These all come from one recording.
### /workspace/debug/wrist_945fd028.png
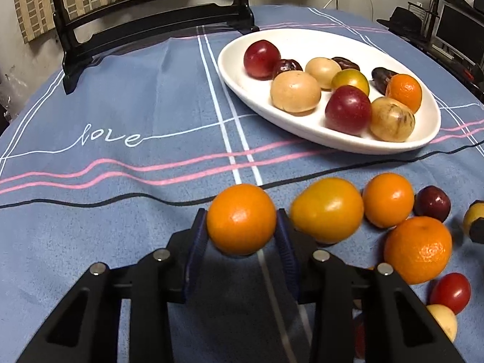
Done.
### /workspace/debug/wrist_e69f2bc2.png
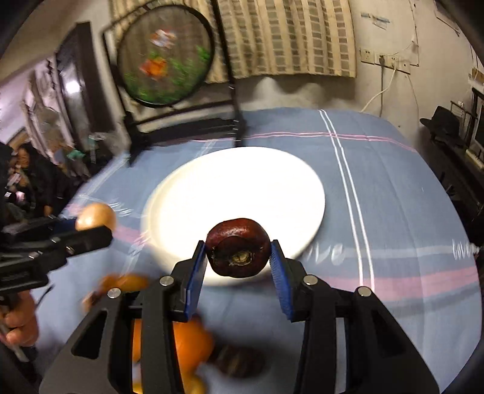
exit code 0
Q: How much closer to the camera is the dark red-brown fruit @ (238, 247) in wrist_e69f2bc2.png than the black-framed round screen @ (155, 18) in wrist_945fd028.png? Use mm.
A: 212
